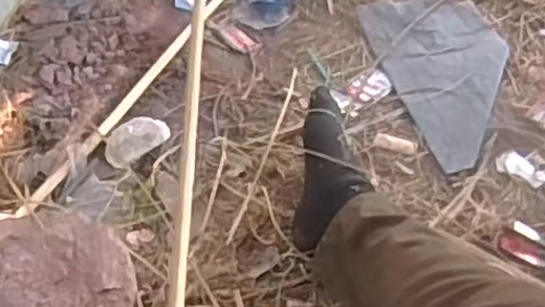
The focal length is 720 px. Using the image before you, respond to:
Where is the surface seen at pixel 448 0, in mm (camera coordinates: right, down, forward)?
(301, -263, 1246)

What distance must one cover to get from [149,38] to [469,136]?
548 mm

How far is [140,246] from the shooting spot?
0.938 m

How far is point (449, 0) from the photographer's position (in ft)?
4.086

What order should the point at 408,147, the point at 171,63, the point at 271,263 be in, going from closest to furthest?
1. the point at 271,263
2. the point at 408,147
3. the point at 171,63

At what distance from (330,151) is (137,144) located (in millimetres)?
276

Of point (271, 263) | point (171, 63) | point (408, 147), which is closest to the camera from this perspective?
point (271, 263)

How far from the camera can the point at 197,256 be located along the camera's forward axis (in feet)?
3.103

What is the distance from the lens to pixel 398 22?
1219 millimetres

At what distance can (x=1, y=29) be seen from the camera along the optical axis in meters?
1.174

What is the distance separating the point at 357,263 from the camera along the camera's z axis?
32.71 inches

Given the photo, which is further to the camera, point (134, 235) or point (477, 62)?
point (477, 62)

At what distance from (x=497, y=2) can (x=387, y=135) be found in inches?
13.84

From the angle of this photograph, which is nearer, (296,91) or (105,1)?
(296,91)

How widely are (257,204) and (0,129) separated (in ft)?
1.328

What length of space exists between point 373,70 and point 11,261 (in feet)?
2.053

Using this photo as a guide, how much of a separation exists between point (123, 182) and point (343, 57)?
16.62 inches

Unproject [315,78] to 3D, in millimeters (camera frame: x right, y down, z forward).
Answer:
(69, -120, 1149)

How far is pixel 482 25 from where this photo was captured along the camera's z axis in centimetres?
119.3

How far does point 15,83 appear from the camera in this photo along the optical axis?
111.0 cm

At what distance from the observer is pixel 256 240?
958 mm

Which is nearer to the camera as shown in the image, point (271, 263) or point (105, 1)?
point (271, 263)

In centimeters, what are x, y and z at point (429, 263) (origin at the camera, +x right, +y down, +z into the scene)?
(15.0, 10.5, 71.1)
